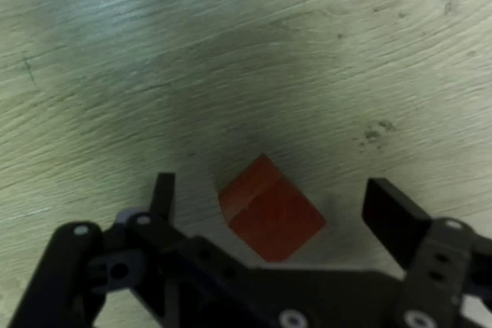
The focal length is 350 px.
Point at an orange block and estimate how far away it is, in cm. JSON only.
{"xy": [272, 216], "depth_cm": 18.0}
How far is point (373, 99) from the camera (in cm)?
21.3
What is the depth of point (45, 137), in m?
0.207
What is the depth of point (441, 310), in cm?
7.2
